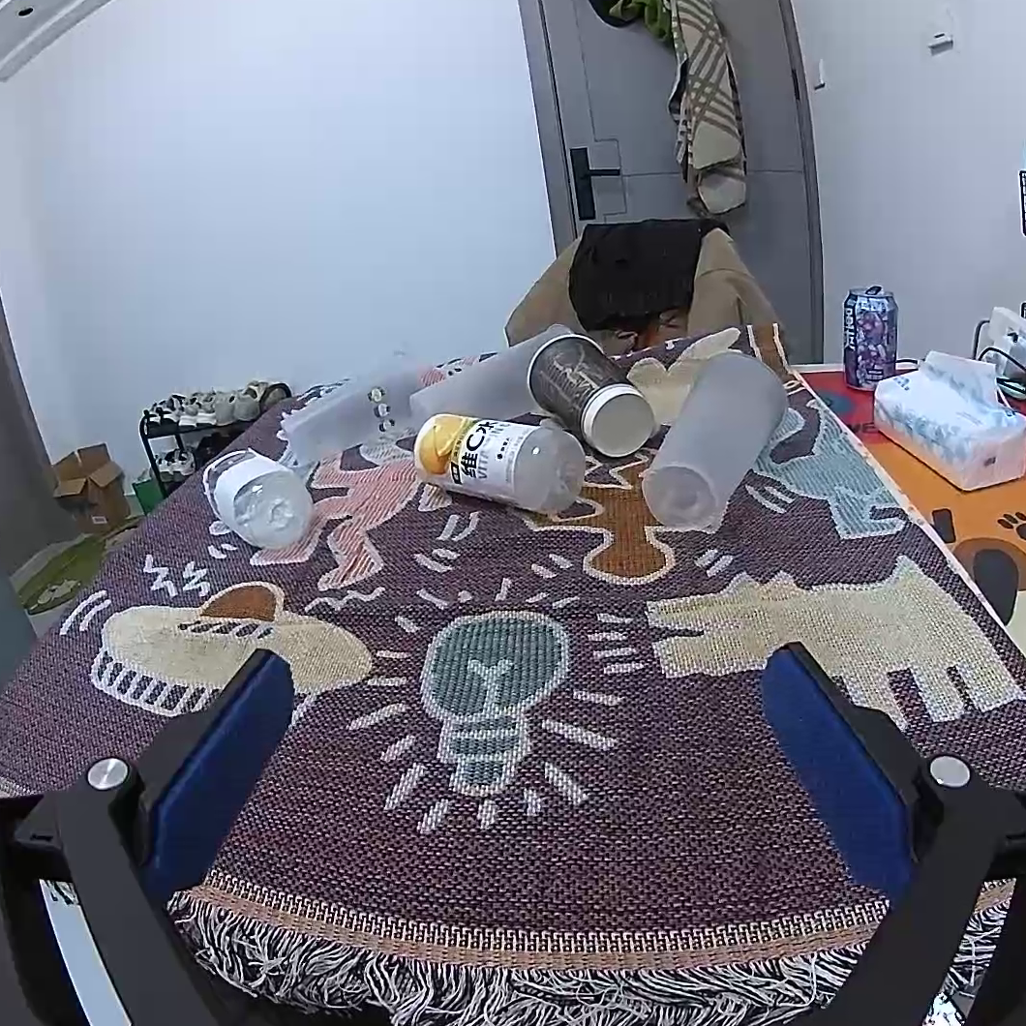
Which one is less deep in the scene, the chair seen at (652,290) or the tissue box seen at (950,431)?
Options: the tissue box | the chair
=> the tissue box
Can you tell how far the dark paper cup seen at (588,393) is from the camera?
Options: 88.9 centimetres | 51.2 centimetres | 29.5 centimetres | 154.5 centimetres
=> 51.2 centimetres
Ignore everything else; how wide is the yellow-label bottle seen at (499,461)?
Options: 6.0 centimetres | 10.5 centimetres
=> 6.0 centimetres
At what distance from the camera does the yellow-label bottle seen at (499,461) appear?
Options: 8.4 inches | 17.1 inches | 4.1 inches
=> 17.1 inches
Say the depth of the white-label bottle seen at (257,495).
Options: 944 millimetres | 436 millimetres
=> 436 millimetres
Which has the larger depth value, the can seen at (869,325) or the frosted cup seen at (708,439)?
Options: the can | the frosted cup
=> the can
